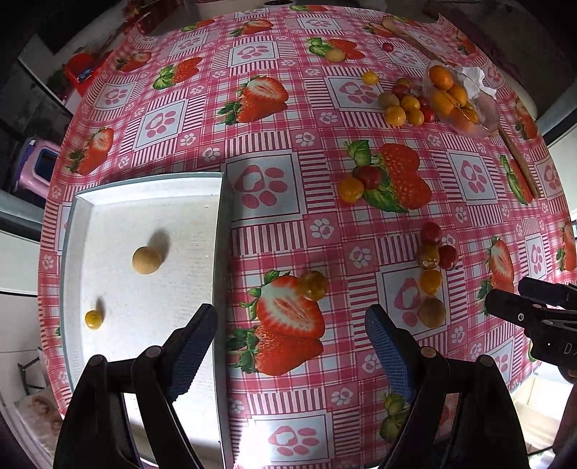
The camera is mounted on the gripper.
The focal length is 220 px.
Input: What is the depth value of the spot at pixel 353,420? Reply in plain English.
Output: Seen from the camera, the spot at pixel 353,420 lies at a depth of 154 millimeters.
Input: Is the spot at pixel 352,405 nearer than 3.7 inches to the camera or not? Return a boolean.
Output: false
